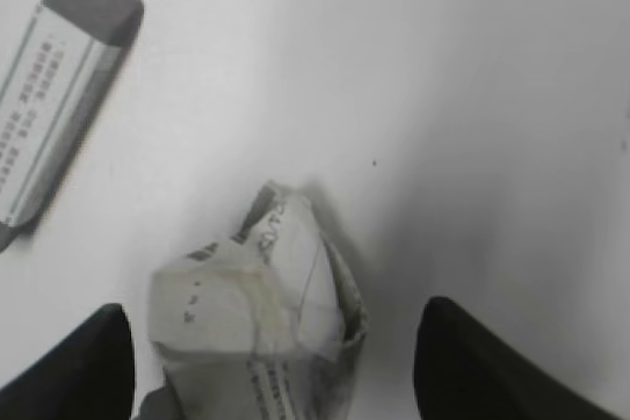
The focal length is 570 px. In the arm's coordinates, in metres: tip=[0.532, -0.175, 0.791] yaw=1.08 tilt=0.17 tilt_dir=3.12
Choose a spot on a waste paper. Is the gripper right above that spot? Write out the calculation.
Waste paper: pixel (258, 354)
Spot straight below the gripper: (276, 346)
Offset right in the image ~ -0.003 m
Offset up in the image ~ 0.005 m
Image right, in the arm's axes = (cos(yaw), sin(yaw)) = (cos(1.08), sin(1.08)) = (0.471, 0.882)
Image up, in the arm's axes = (-sin(yaw), cos(yaw)) = (-0.882, 0.471)
Move = offset right * image right + offset up * image up = -0.003 * (0.471, 0.882) + 0.005 * (-0.882, 0.471) = (-0.006, 0.000) m
Goal = tip + move = (0.532, -0.175) + (-0.006, 0.000) = (0.526, -0.175) m
Distance to move = sqrt((-0.006)**2 + 0.000**2) = 0.006 m
Lined up (within 0.02 m)? 0.006 < 0.02, so yes
